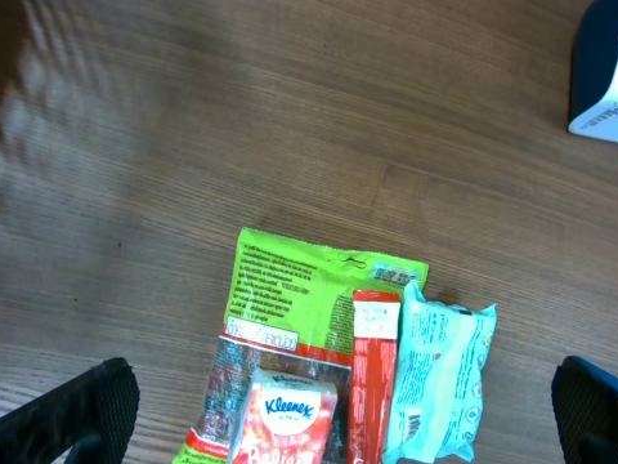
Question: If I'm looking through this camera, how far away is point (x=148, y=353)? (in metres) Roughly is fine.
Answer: Approximately 0.29m.

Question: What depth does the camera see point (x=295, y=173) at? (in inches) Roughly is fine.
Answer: 12in, roughly.

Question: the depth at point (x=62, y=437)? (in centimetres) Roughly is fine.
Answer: Approximately 8cm.

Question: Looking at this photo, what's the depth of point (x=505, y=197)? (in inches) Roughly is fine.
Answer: Looks like 13in.

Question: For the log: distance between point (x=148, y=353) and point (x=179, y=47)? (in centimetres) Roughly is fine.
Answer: Estimated: 22cm.

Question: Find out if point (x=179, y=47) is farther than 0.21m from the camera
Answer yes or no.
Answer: Yes.

